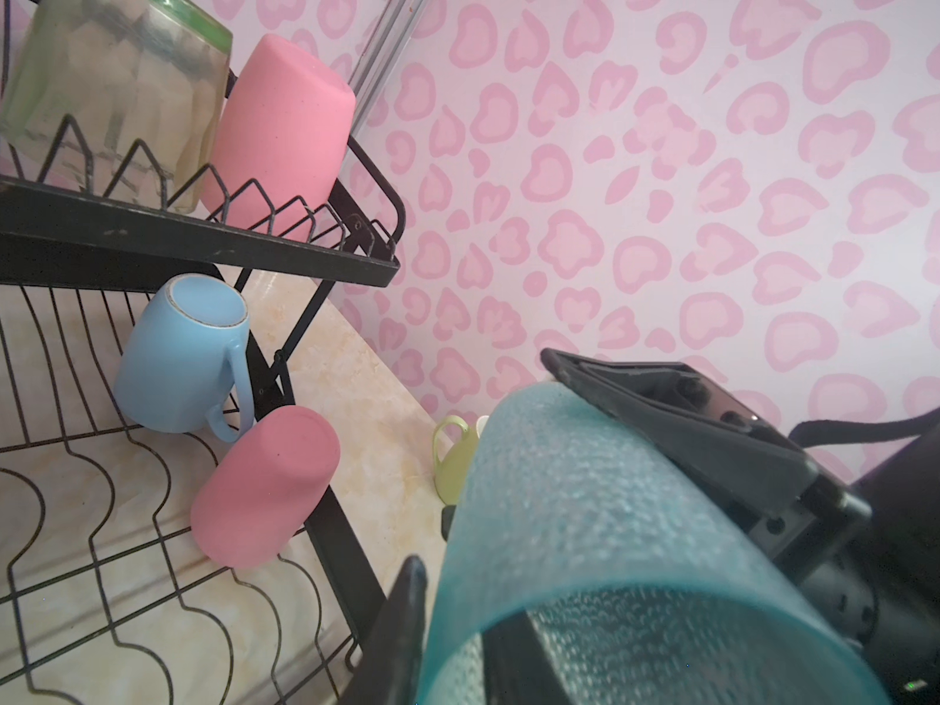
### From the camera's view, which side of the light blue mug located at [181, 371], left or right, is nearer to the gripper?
Right

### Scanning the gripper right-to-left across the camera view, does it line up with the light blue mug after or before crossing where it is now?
After

